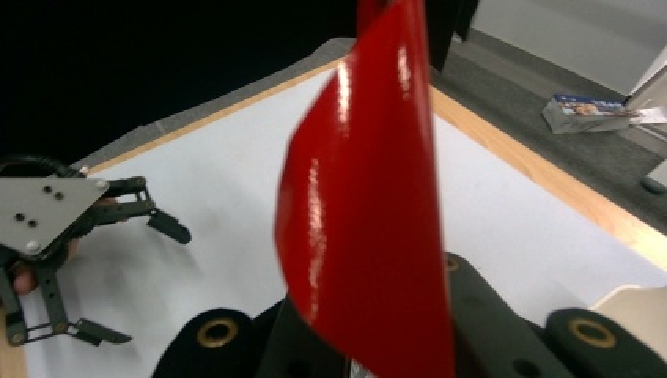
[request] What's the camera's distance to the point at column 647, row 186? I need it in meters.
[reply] 1.115
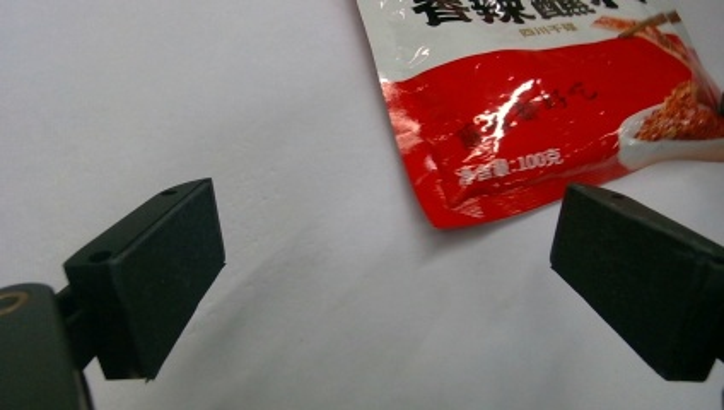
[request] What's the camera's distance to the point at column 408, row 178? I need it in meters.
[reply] 0.139
